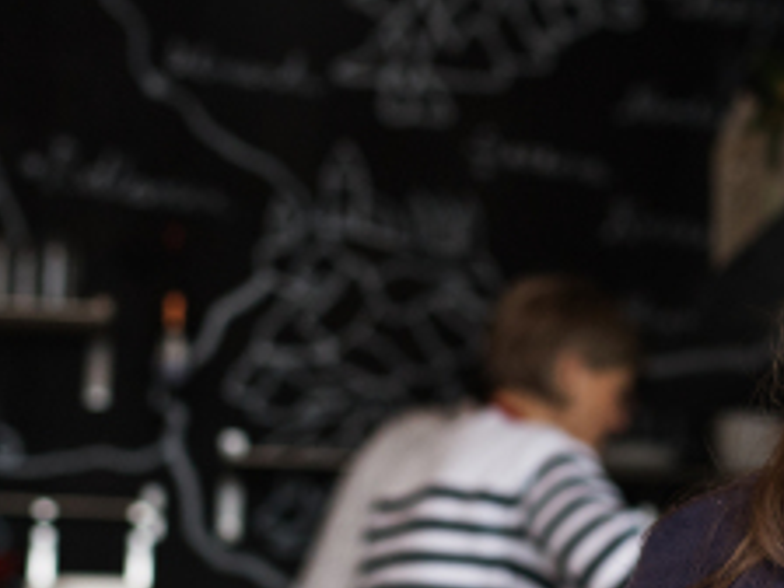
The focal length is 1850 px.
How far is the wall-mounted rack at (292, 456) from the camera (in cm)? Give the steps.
Endpoints: (215, 441), (345, 465)
Real size ≈ 26.1 cm
Apparent size = √((345 - 215)² + (465 - 441)²) = 132 px
Depth = focal length × real size / apparent size = 1850 × 26.1 / 132 = 365.8 cm
